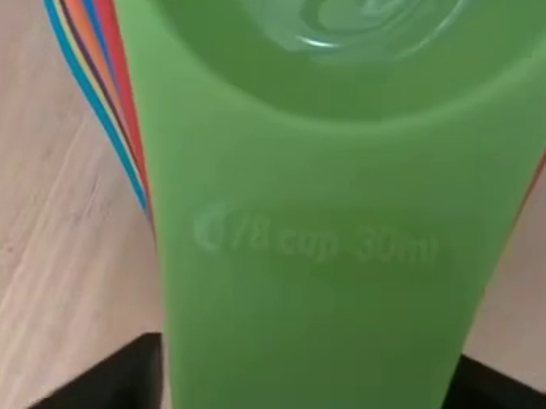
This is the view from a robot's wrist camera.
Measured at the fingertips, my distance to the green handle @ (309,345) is 43 mm.
